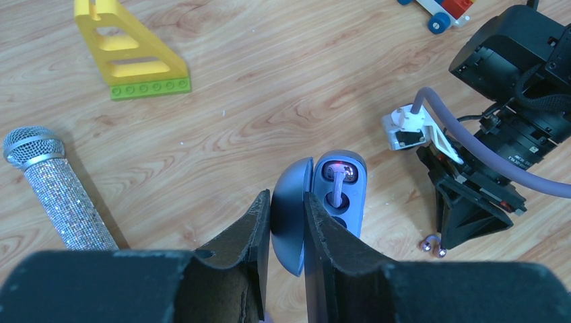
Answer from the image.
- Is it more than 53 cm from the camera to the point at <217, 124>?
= No.
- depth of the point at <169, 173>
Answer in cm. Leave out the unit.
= 35.4
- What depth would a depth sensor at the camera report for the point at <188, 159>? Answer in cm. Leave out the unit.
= 35.9
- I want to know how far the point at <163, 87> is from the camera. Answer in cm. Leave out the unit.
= 36.3
